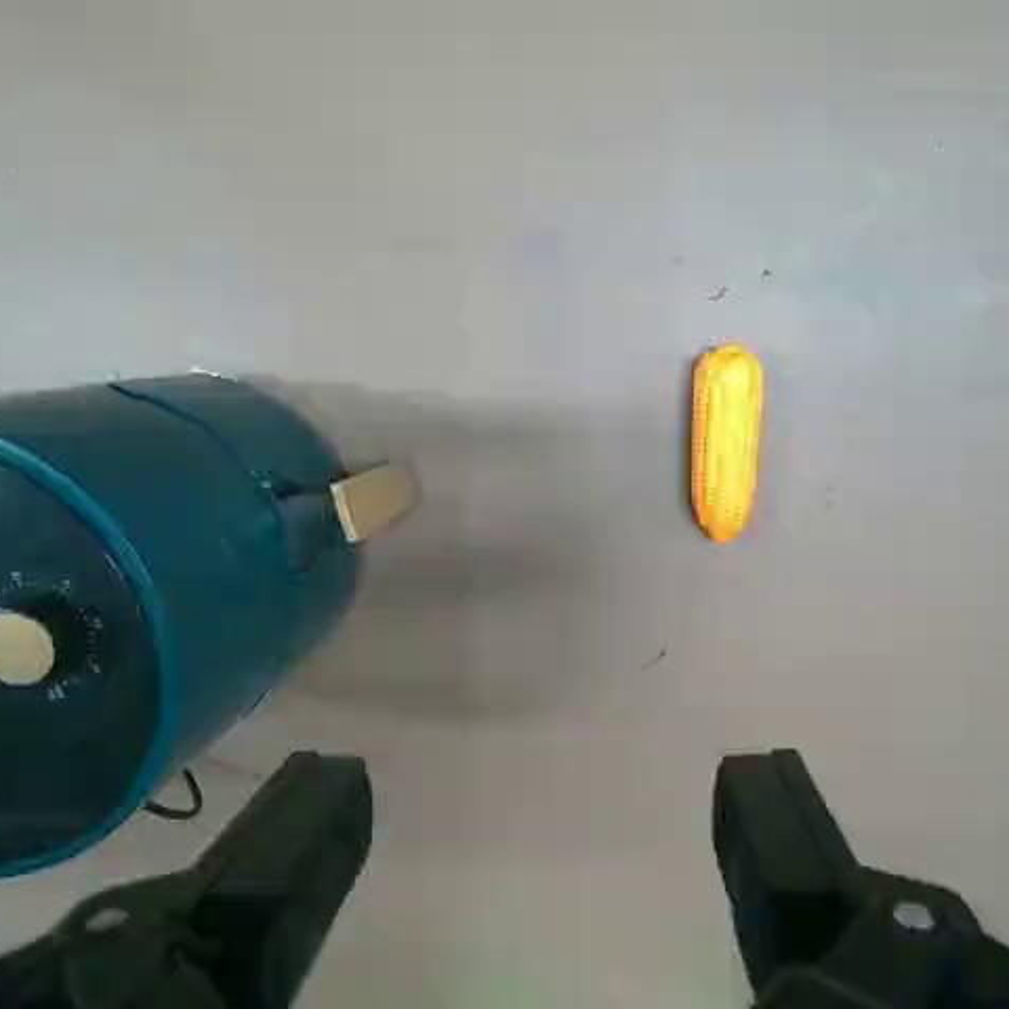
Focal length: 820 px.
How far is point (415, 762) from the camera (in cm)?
63.1
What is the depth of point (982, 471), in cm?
58.4
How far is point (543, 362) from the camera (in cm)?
57.2
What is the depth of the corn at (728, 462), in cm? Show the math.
True span: about 13.2 cm
Edges: (728, 345), (728, 539)
Span in the image = 539 - 345 = 194 px
Depth = focal length * true span / span in the image = 820 * 13.2 / 194 = 55.8 cm
